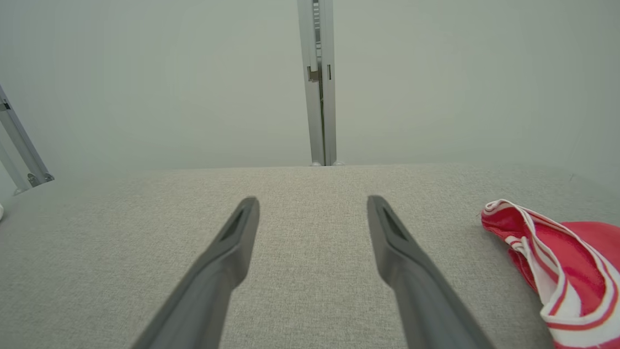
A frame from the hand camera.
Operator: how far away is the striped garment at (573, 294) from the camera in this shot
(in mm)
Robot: 184 millimetres
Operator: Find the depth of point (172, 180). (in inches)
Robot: 18.8 inches
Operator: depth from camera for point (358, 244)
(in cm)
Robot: 29.0 centimetres
